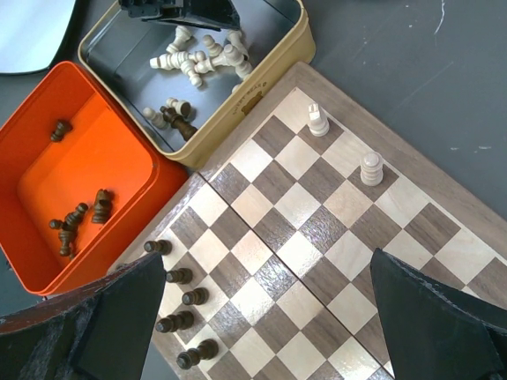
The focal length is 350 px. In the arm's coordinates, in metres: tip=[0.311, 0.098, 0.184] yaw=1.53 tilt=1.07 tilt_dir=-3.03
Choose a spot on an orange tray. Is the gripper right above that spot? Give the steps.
Orange tray: at (44, 176)
Going straight down, the gripper lands at: (314, 269)
Error right in the picture ≈ -0.334 m
Error up in the picture ≈ 0.110 m
Picture right, in the arm's axes = (cos(yaw), sin(yaw)) = (cos(1.53), sin(1.53)) = (0.041, 0.999)
Picture up, in the arm's axes = (-sin(yaw), cos(yaw)) = (-0.999, 0.041)
Move = error right × picture right + error up × picture up = -0.334 × (0.041, 0.999) + 0.110 × (-0.999, 0.041) = (-0.124, -0.329) m
Goal = tip + move = (0.311, 0.098) + (-0.124, -0.329) = (0.187, -0.231) m
Distance to move = √((-0.124)² + (-0.329)²) = 0.352 m
Lined up (within 0.02 m)? 0.352 ≥ 0.02, so no
